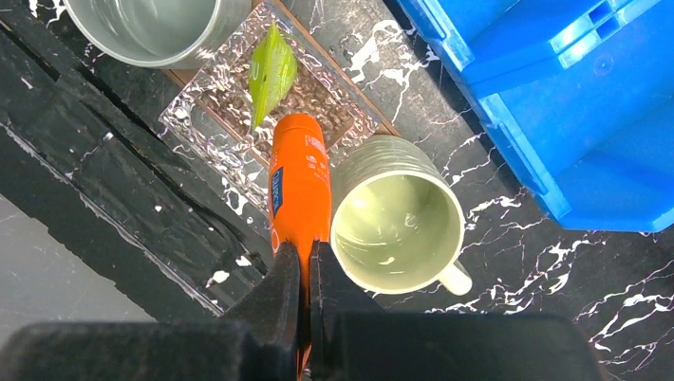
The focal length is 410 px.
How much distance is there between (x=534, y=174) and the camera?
337 mm

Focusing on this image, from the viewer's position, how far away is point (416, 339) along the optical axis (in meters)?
0.03

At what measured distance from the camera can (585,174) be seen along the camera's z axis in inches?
14.56

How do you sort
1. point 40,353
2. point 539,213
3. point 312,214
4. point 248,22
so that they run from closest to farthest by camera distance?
1. point 40,353
2. point 312,214
3. point 248,22
4. point 539,213

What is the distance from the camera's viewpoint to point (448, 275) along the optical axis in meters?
0.30

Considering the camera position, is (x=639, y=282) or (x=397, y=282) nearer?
(x=397, y=282)

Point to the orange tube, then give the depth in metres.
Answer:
(299, 186), 0.164 metres

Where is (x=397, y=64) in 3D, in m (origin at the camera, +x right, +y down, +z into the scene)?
(0.050, -0.106, 0.352)

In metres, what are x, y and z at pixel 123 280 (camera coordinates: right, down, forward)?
(-0.213, 0.089, 0.396)

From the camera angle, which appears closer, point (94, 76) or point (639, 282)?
point (94, 76)

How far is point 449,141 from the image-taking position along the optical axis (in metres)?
0.38

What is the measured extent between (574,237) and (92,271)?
48.2cm

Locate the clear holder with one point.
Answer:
(204,115)

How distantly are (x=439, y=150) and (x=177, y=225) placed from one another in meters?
0.26

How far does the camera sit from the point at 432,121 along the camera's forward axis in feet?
1.22

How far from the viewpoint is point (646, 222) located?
295 mm

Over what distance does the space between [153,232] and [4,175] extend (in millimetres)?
139

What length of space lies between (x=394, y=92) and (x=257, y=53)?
0.18 m

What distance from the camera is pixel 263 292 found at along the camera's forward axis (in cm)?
9.2

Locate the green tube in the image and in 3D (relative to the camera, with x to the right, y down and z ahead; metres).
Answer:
(271, 72), at (-0.029, -0.052, 0.181)
